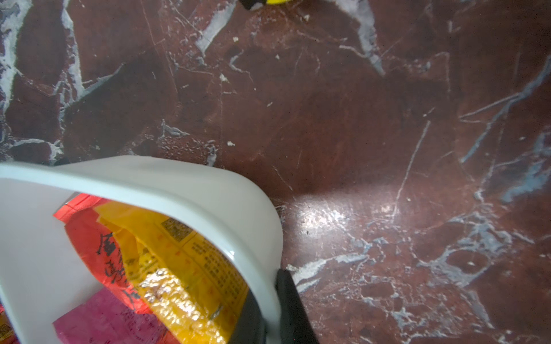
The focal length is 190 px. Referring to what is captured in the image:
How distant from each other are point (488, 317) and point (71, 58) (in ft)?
1.122

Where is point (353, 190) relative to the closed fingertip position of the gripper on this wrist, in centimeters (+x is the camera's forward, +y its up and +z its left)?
(3.0, 3.8, -5.3)

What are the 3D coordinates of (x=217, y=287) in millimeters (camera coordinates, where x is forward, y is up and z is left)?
(87, -49, 24)

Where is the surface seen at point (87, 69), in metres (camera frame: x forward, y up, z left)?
(0.148, 0.071, 0.141)

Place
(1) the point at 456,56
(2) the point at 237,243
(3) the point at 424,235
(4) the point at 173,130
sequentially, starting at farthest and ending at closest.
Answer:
(4) the point at 173,130
(3) the point at 424,235
(1) the point at 456,56
(2) the point at 237,243

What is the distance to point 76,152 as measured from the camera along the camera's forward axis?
0.173m

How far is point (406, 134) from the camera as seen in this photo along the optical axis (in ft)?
0.361

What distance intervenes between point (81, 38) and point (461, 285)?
12.10 inches

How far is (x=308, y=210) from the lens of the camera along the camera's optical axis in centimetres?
13.6

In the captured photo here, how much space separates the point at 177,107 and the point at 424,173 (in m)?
0.164

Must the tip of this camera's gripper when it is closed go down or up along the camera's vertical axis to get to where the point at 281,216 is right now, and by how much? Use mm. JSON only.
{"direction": "up", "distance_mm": 19}

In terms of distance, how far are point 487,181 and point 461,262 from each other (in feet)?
0.165

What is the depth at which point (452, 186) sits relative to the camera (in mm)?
111

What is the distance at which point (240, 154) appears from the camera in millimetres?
137

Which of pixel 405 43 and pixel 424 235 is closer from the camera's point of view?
pixel 405 43

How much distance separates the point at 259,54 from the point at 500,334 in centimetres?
22.9

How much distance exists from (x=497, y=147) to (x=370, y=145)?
6.1 centimetres

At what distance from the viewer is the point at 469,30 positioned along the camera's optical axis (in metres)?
0.092

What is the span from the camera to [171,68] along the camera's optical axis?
0.434 feet

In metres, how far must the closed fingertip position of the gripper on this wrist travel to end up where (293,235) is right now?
0.051

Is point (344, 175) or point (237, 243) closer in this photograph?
point (237, 243)

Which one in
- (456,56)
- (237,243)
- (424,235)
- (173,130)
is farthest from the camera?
(173,130)

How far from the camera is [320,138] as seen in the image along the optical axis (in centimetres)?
12.1

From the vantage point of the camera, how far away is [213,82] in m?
0.128

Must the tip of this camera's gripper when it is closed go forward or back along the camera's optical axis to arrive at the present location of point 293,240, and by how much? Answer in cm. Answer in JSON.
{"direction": "forward", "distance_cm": 4.9}

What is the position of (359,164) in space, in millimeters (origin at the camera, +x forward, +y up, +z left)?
(120, 3, -55)

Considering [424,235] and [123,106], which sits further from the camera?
[123,106]
